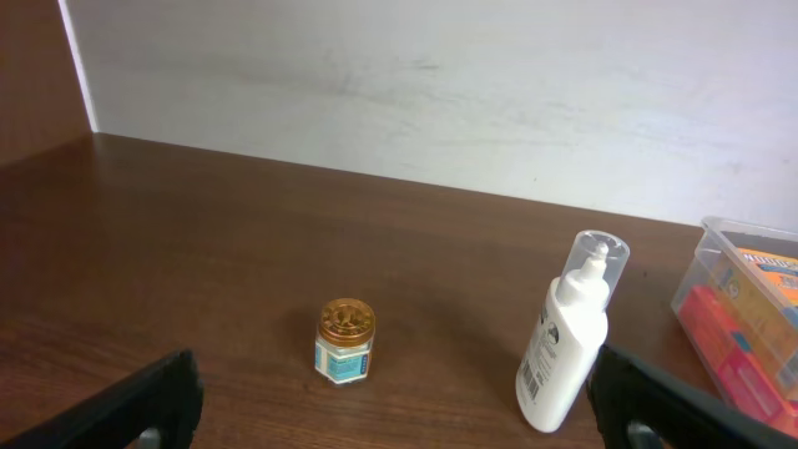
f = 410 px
Suppose the bottle at (569,336) were carried across to the other side of the gripper. Would the gripper then be to the right of it, as the camera sees it?
A. yes B. no
A.
Does dragging the bottle at (569,336) rightward take it away from the middle of the image?
A. yes B. no
A.
